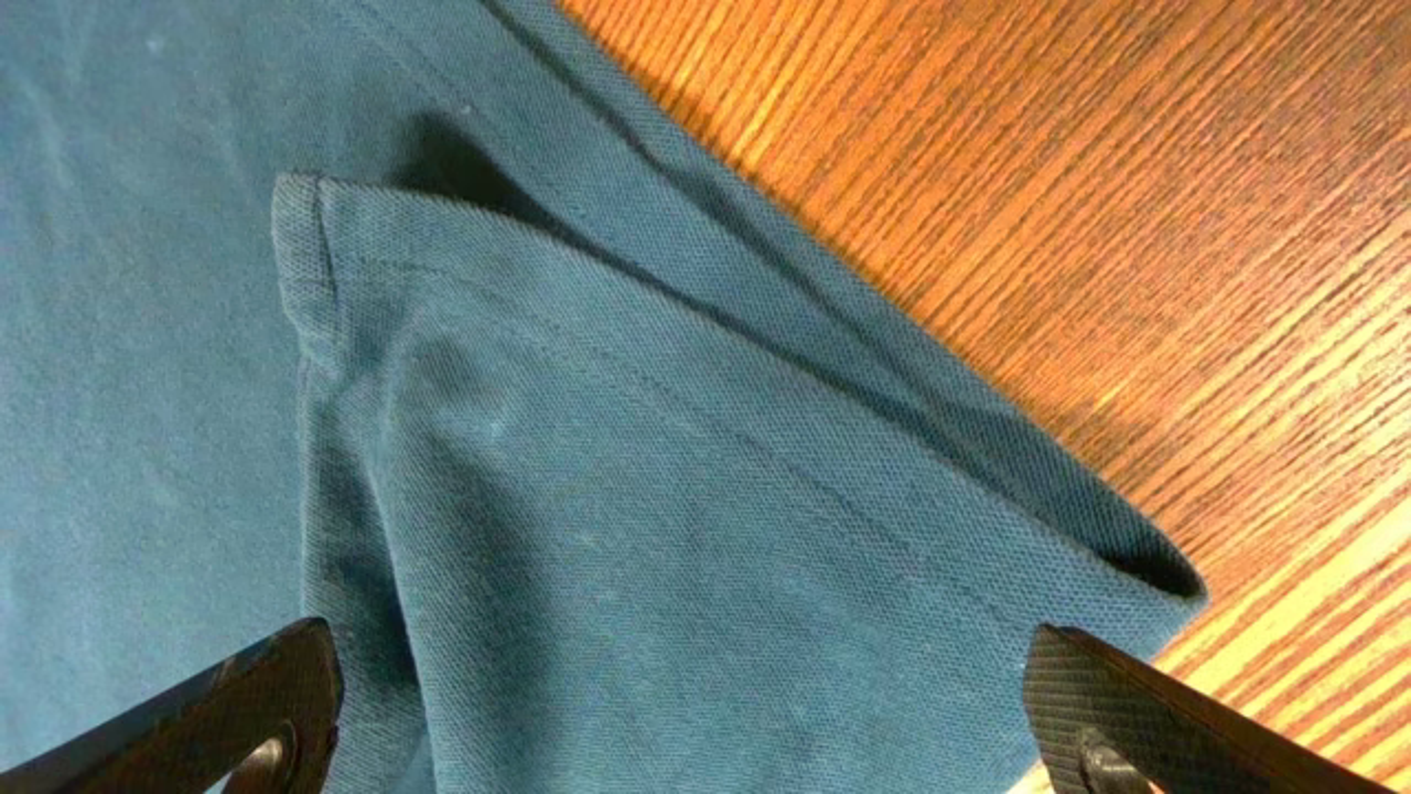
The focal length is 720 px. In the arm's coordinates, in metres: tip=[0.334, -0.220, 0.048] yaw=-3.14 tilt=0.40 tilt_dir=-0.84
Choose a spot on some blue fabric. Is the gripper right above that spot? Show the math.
Blue fabric: pixel (697, 532)
Where the gripper would land: (773, 528)
Gap right in the image ~ -0.017 m
Gap up in the image ~ -0.002 m
Image right, in the arm's axes = (cos(yaw), sin(yaw)) = (cos(-3.14), sin(-3.14)) = (-1.000, -0.002)
Image up, in the arm's axes = (-sin(yaw), cos(yaw)) = (0.002, -1.000)
Move = gap right * image right + gap up * image up = -0.017 * (-1.000, -0.002) + (-0.002) * (0.002, -1.000) = (0.017, 0.002) m
New position = tip + move = (0.334, -0.220) + (0.017, 0.002) = (0.351, -0.218) m
Distance to move = sqrt(0.017**2 + 0.002**2) = 0.017 m
Lined up (within 0.02 m)? 0.017 < 0.02, so yes
